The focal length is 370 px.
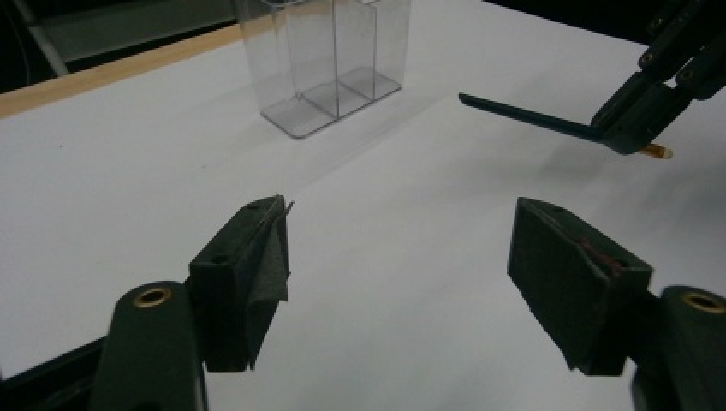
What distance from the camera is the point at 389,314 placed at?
0.635 feet

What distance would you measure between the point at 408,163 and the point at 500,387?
162mm

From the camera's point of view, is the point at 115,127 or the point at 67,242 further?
the point at 115,127

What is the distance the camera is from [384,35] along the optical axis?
0.295m

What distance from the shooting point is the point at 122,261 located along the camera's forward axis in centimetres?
21.4

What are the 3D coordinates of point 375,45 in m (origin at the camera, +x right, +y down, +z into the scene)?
(0.011, -0.127, 0.295)

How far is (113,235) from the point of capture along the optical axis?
0.227m

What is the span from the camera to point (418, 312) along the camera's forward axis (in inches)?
7.65

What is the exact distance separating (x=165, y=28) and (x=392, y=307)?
1.691 metres

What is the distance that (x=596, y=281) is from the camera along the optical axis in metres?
0.068

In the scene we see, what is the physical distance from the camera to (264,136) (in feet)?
0.987

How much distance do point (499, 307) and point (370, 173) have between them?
126 mm

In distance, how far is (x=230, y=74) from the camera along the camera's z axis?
0.374 m

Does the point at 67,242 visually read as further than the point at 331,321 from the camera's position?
Yes

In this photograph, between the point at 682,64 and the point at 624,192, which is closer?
the point at 682,64

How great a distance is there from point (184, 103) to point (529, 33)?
15.95 inches

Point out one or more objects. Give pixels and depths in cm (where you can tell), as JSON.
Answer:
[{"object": "organizer", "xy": [329, 60], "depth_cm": 27.1}, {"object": "pencil", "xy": [531, 117]}]

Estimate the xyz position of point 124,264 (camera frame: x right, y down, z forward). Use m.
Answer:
(-0.137, 0.035, 0.213)
